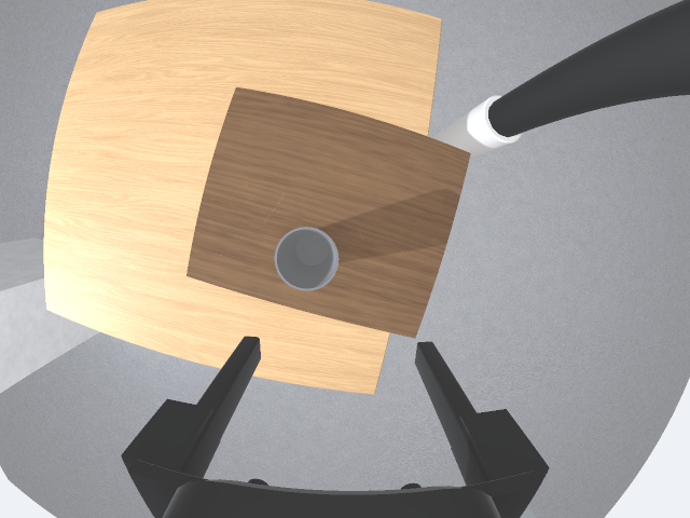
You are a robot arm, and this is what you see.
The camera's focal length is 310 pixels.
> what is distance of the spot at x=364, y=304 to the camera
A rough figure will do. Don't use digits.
fifty centimetres
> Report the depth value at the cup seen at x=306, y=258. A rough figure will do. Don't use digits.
forty-eight centimetres
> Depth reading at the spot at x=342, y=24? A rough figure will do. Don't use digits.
forty-three centimetres
